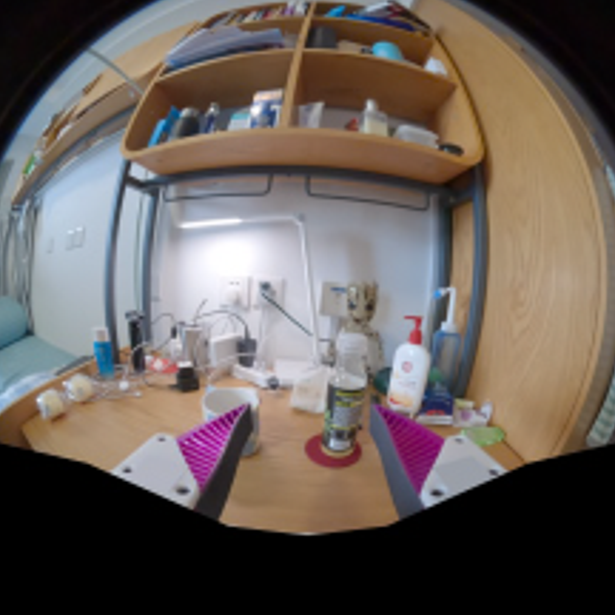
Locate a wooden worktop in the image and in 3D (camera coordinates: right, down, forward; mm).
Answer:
(288, 482), at (-25, 230, 267)

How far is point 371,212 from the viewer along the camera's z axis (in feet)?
2.10

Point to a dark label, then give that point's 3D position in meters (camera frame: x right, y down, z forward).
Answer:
[345,408], at (0.048, 0.125, 0.289)

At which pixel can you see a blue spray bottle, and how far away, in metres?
(448,351), 0.486 metres

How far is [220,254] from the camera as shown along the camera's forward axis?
0.66 metres

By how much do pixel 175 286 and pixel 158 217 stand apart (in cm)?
22.9

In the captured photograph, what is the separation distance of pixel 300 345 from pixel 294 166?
0.47m

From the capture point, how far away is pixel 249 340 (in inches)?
23.11

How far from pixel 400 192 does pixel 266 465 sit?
72.0 centimetres

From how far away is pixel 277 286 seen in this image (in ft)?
2.18

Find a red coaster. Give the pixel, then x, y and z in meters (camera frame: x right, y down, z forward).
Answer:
[334,459], at (0.040, 0.226, 0.319)

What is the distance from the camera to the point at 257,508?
0.21 m

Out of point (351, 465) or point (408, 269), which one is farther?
point (408, 269)

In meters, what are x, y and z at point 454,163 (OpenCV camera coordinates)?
(0.296, -0.292, 0.372)

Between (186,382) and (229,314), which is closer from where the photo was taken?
(186,382)

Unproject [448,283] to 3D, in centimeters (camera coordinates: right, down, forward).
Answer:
(39.1, -6.8, 61.1)

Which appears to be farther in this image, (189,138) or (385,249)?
(385,249)

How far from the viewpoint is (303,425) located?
1.342 ft

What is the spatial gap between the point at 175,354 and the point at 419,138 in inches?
30.97

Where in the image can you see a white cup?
(52, 402)

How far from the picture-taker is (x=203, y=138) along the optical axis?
1.206 feet

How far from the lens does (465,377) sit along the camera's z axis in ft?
1.53
